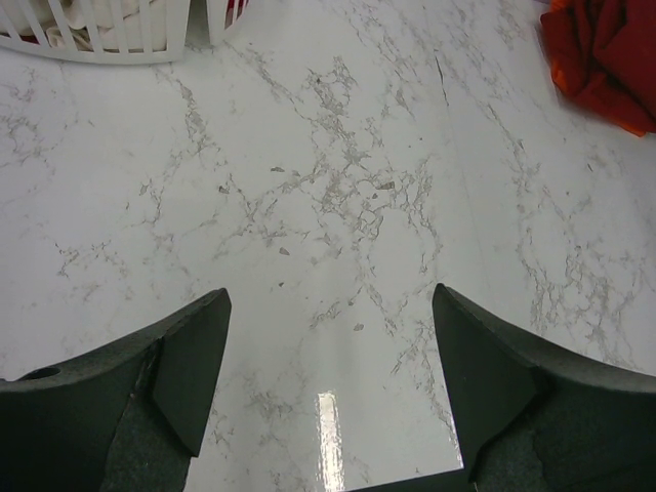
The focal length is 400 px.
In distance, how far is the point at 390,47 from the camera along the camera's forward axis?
1.788ft

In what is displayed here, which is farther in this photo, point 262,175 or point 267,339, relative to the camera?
point 262,175

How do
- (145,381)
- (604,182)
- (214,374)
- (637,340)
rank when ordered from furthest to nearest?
(604,182), (637,340), (214,374), (145,381)

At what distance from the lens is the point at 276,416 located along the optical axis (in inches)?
13.51

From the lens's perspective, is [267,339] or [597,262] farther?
[597,262]

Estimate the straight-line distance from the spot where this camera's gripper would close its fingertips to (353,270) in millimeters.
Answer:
265

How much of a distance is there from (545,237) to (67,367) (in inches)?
21.62

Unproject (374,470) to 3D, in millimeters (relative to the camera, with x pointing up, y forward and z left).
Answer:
(-198, 354, -37)

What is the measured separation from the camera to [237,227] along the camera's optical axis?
390mm

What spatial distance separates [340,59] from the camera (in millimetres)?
508

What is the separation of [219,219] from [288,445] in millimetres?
213

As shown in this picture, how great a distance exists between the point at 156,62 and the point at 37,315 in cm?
26.7

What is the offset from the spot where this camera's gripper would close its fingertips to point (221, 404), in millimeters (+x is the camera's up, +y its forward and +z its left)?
(-112, 184, 91)

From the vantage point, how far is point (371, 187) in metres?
0.456

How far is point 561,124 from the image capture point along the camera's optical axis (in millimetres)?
610

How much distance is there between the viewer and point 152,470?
0.087m

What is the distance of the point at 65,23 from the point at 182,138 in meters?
0.129

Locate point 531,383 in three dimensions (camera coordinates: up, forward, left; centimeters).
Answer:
(-2.6, 7.5, -3.7)

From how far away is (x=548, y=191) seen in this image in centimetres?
54.9

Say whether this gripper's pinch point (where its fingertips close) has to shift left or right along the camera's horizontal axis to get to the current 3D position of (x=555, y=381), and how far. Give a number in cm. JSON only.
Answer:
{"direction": "right", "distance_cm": 3.9}

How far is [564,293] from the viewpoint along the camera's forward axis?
495 millimetres

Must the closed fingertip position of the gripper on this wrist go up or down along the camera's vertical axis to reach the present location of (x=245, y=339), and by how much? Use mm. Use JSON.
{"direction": "down", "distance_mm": 63}

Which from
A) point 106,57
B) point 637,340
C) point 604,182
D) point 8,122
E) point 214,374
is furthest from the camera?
point 604,182

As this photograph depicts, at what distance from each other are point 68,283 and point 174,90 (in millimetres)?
220

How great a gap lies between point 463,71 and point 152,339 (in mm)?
604

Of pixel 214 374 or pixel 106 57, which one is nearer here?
pixel 214 374

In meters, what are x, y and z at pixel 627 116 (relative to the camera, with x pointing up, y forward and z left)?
(0.207, 0.623, -0.463)
